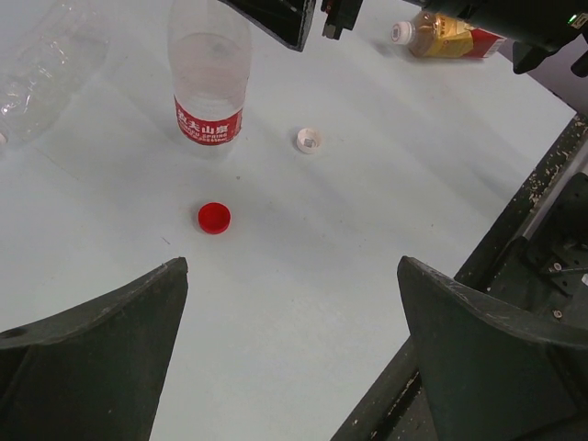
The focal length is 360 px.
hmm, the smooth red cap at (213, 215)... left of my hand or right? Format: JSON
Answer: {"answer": "left"}
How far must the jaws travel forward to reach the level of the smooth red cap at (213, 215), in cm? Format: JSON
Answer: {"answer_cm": 16}
